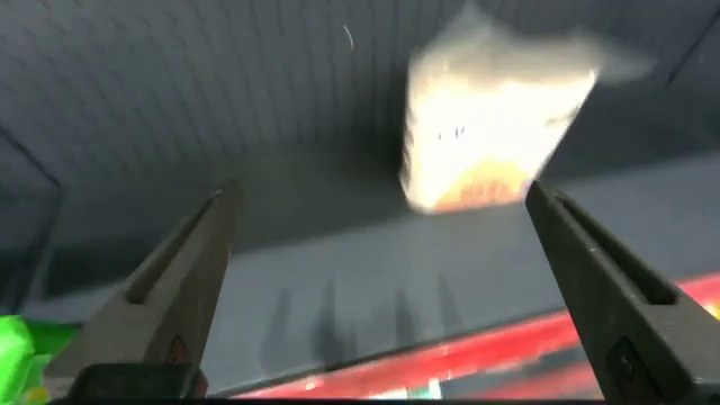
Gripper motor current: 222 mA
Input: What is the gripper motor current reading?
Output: 222 mA
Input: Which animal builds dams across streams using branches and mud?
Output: The beaver
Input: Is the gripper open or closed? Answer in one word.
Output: Open
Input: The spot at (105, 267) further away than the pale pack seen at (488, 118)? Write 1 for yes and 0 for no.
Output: 1
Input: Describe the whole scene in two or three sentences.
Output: A gripper with two dark fingers reaches toward a dark grey shelf-like surface with a ridged or perforated panel behind it. A single pale packet with an orange patch stands on the surface, and a red strip runs along the front edge. Something bright green is partly visible in the lower left corner, and the picture is rather blurry.
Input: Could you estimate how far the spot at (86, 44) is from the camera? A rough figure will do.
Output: Estimated at 0.38 metres.
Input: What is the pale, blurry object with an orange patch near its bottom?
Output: A packet or bag
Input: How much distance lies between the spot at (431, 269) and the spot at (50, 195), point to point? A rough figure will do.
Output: The distance is about 0.52 metres.
